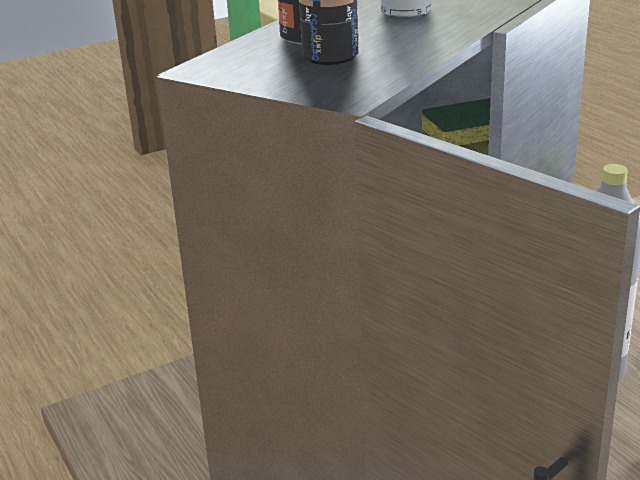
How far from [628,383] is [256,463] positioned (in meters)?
0.580

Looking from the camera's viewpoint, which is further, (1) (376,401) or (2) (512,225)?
(1) (376,401)

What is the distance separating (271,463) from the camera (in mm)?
1043

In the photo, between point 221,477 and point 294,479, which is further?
point 221,477

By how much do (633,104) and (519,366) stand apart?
401.7 centimetres

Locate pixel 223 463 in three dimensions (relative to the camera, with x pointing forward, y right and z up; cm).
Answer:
(109.2, -10.8, -25.1)

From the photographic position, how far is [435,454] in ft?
2.817

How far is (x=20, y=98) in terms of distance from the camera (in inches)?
194.08

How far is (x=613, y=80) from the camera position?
4.761 metres

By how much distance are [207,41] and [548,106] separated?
3.221 meters

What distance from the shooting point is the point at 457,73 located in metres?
1.277

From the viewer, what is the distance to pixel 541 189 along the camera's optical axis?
66.1cm

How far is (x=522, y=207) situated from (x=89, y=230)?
3118mm

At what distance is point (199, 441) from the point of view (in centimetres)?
128.7

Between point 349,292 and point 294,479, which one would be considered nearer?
point 349,292

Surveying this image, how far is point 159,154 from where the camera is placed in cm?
422.5

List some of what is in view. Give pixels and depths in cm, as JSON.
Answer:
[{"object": "sponge", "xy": [458, 122], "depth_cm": 116.0}]

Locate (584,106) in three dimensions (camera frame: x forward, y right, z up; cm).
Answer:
(448.2, 121.9, 61.5)
